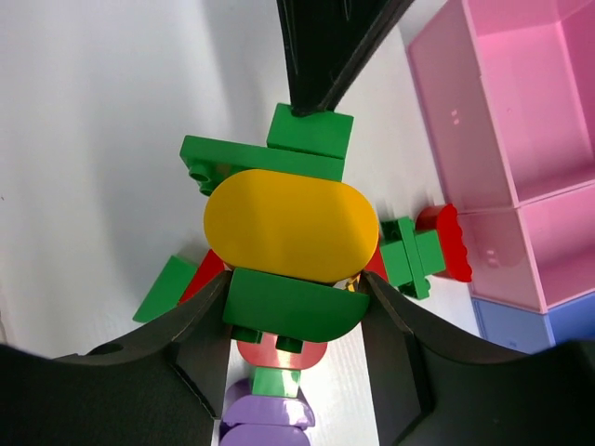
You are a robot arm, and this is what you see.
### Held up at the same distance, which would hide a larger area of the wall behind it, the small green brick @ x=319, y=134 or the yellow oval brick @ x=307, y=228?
the yellow oval brick

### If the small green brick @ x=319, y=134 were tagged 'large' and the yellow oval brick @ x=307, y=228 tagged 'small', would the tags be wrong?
yes

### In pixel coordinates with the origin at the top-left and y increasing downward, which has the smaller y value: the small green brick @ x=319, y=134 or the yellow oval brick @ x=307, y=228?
the small green brick

